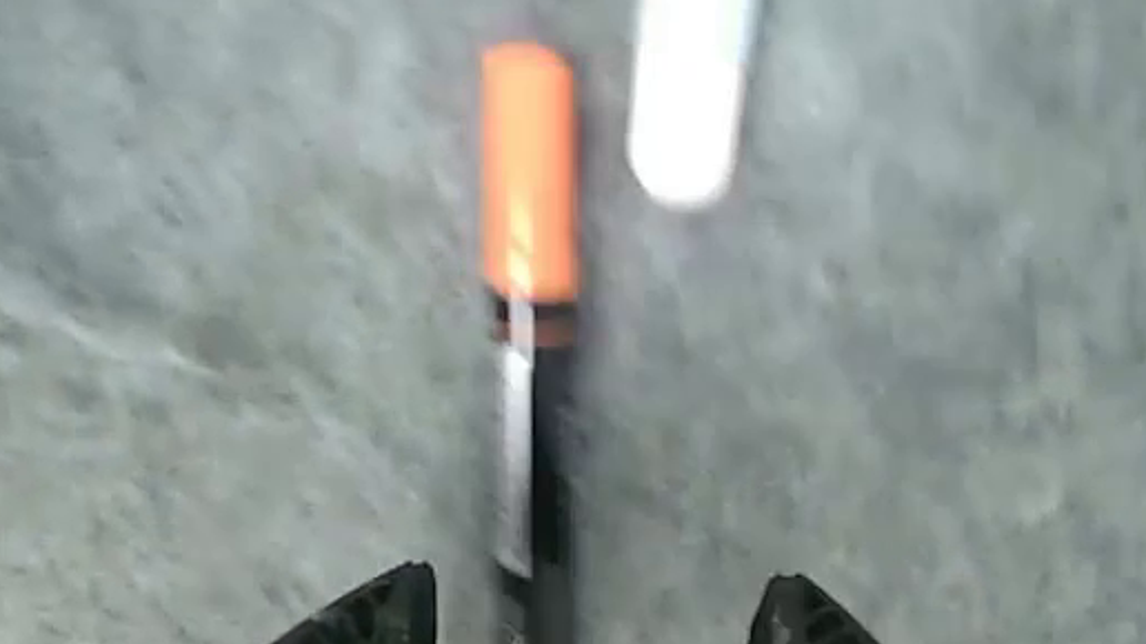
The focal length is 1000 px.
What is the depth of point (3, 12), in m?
0.119
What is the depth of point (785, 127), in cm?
12.6
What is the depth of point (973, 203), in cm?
13.0
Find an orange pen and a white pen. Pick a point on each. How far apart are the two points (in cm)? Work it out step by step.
Orange pen: pixel (523, 347), depth ≈ 12.5 cm
White pen: pixel (696, 36), depth ≈ 12.3 cm
Difference in the image plane ≈ 4.3 cm
Depth difference = 12.5 - 12.3 = 0.2 cm
Straight-line distance = sqrt(difference in the image plane^2 + depth difference^2) = sqrt(4.3^2 + 0.2^2) = 4.3 cm
